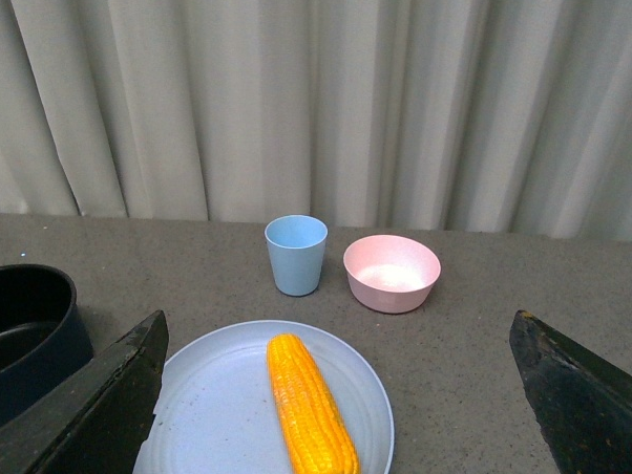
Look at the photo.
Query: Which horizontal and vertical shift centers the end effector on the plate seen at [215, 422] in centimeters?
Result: 8.3 left, 27.6 down
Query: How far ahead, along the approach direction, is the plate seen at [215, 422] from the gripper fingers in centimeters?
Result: 16.5
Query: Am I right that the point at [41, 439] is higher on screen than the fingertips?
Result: no
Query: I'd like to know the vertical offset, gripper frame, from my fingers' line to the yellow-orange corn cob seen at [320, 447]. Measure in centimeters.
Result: 22.7 down
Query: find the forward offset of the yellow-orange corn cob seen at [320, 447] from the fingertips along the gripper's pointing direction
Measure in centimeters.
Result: 11.0
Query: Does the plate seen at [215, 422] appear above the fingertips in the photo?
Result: no
